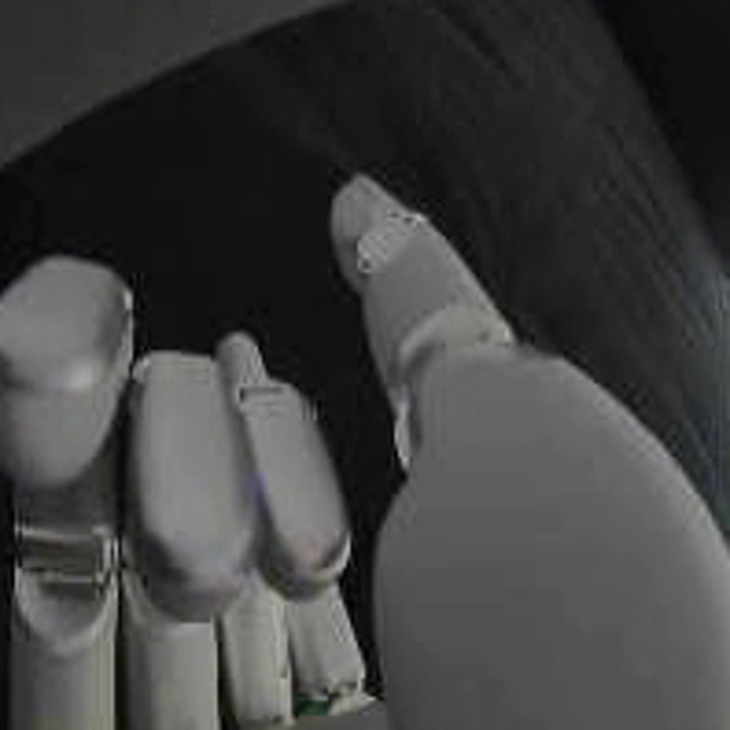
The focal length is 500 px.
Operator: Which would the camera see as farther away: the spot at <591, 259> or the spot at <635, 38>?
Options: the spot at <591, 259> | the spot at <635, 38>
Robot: the spot at <635, 38>
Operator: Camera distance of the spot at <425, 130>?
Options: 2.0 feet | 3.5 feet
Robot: 3.5 feet
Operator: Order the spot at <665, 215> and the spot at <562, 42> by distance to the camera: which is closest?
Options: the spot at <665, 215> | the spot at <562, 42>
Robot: the spot at <562, 42>
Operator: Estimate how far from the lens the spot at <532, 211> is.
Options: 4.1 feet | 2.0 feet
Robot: 4.1 feet
